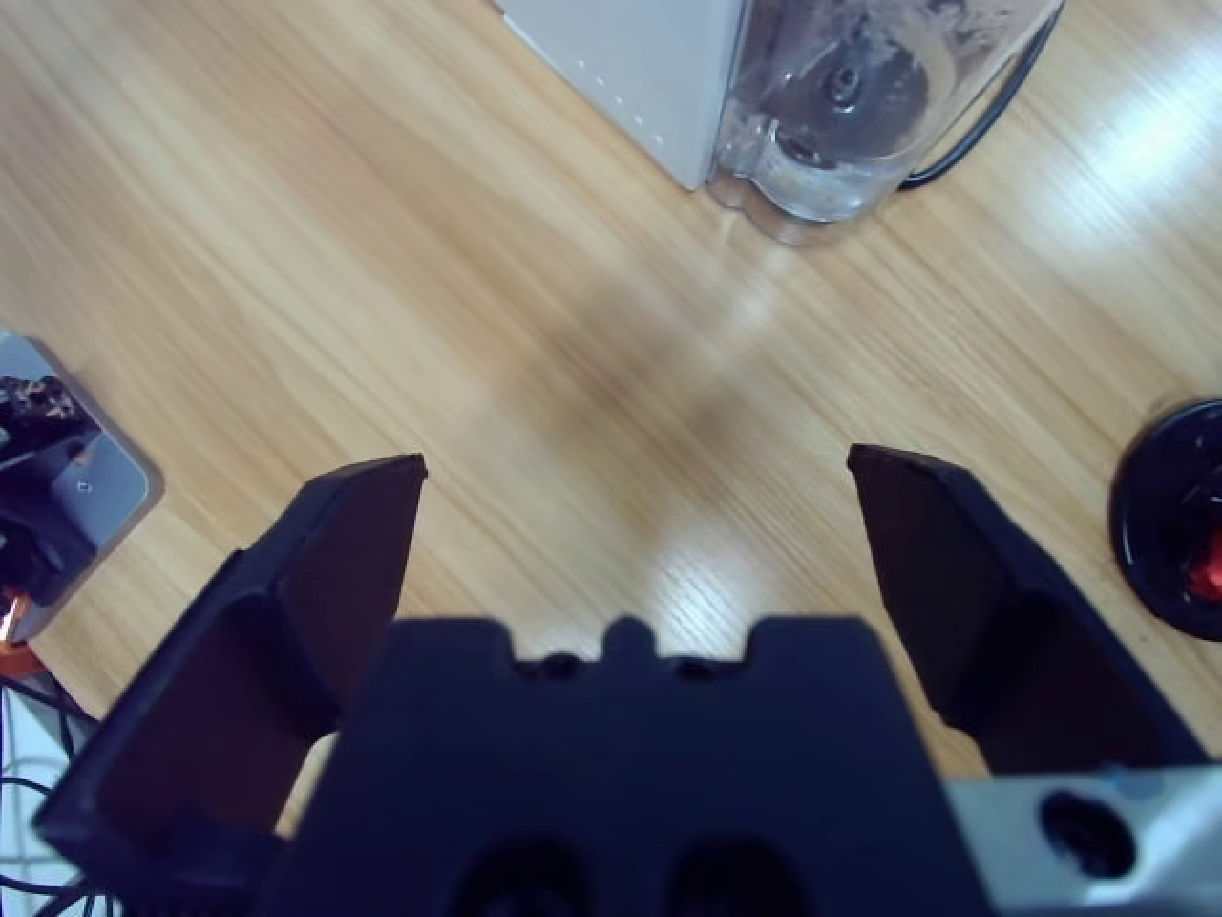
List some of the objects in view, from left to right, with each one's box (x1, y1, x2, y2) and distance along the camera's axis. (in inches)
- white appliance: [498, 0, 1060, 231], 7.5 in
- clear plastic water tank: [710, 0, 1060, 237], 7.0 in
- black round bowl: [1109, 399, 1222, 642], 9.8 in

